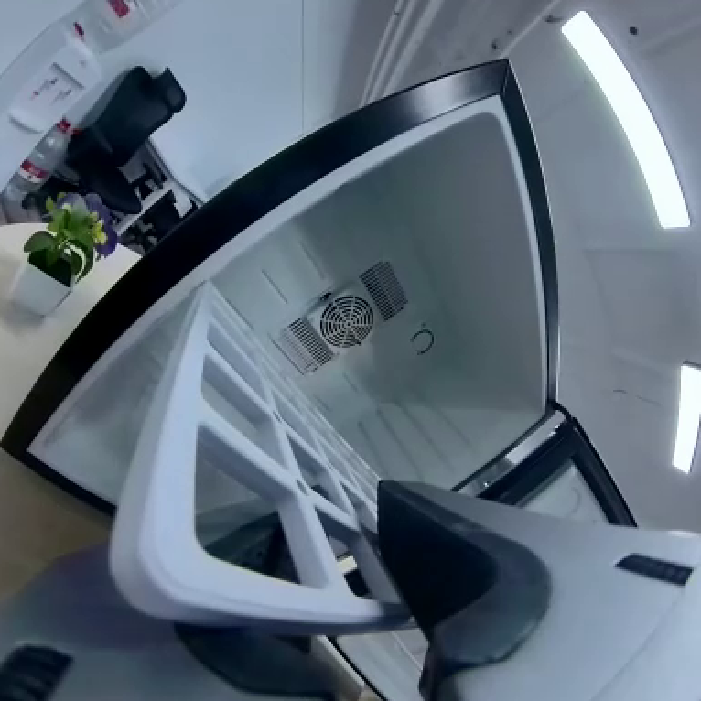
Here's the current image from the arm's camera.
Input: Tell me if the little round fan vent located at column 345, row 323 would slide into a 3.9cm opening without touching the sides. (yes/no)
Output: no
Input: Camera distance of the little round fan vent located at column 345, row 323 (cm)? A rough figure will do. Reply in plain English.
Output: The camera is 40cm from the little round fan vent located at column 345, row 323.
